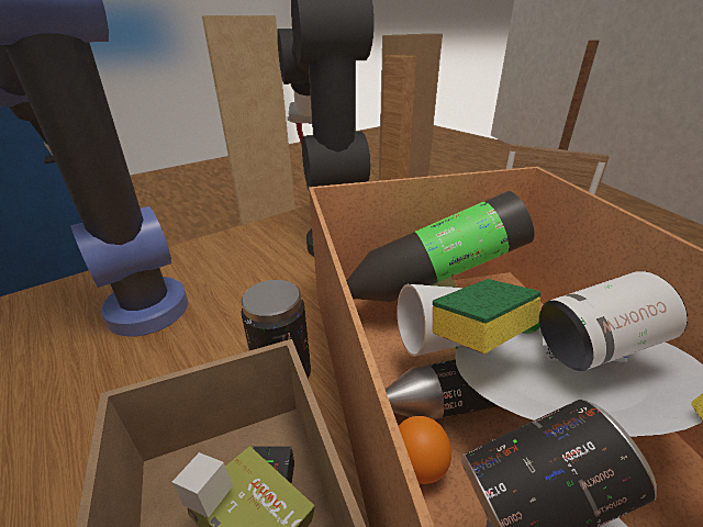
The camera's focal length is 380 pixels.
Q1. I'd like the distance from the camera to point (462, 503). Report lengths in centimeters.
A1. Approximately 40.1 cm

Q2. Find the distance between point (379, 314) and the camera. Report lengths in centimeters.
A2. Approximately 66.4 cm

Q3. Which one's further back, the can at pixel (560, 471) or the bottle at pixel (444, 248)?
A3. The bottle

Q4. I'm trying to tell which is farther from the camera, point (354, 175) or the plate at pixel (615, 385).
A4. Point (354, 175)

Q5. which is nearer, point (288, 326) or point (480, 231)
A5. Point (288, 326)

Q6. Which sits further from the lens, point (587, 403) or point (376, 250)?
A6. Point (376, 250)

